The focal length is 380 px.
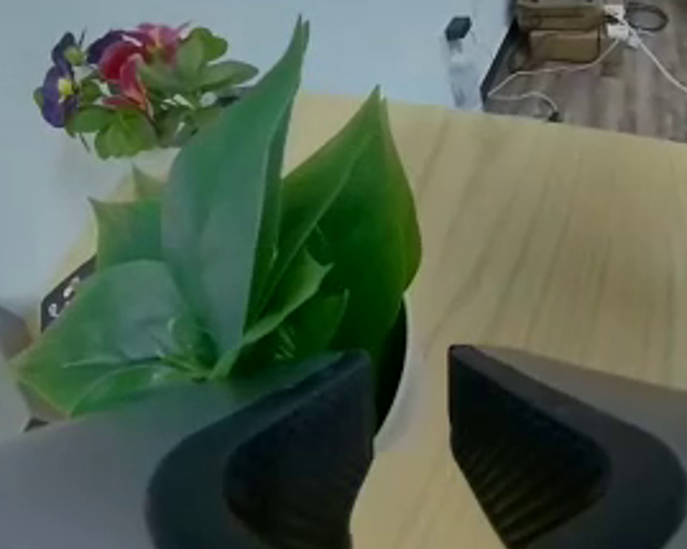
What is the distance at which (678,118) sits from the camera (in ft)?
2.907

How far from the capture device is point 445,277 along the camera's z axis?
23.2 cm

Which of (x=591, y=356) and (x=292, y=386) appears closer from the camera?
(x=292, y=386)

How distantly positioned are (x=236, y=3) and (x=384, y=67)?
1.233 feet

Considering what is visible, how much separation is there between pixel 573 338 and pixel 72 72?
402mm

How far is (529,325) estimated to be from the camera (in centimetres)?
20.3

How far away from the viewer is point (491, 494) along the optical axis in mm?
90

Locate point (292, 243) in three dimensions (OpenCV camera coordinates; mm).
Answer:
(-14, -8, 104)

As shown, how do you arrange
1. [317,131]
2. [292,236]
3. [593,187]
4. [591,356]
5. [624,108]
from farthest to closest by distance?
[624,108]
[317,131]
[593,187]
[591,356]
[292,236]

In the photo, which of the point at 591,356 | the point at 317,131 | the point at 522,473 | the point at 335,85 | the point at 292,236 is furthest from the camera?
the point at 335,85

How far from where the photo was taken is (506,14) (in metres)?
1.125

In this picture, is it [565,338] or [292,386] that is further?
[565,338]

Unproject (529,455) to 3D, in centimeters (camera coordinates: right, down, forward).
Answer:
(3.6, 3.8, 7.3)

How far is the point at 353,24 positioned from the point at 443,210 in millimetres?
524

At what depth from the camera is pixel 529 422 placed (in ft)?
0.234

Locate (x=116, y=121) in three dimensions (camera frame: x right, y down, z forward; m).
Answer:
(-0.184, -0.110, 0.272)

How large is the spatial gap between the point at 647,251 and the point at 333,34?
579 millimetres

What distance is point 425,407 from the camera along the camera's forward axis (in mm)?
208

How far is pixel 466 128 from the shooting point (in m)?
0.268

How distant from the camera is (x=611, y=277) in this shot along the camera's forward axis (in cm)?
19.2

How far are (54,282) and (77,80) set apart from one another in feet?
0.719

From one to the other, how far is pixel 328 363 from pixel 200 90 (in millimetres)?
214
